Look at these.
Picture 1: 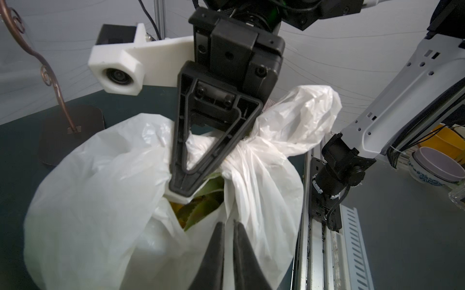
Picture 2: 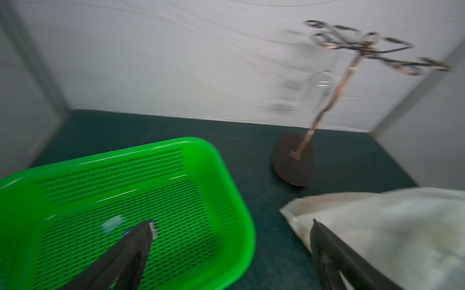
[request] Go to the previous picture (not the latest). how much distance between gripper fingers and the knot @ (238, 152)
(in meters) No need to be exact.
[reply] Approximately 0.04 meters
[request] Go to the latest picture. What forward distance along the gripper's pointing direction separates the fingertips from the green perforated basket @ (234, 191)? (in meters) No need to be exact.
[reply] Approximately 0.16 meters
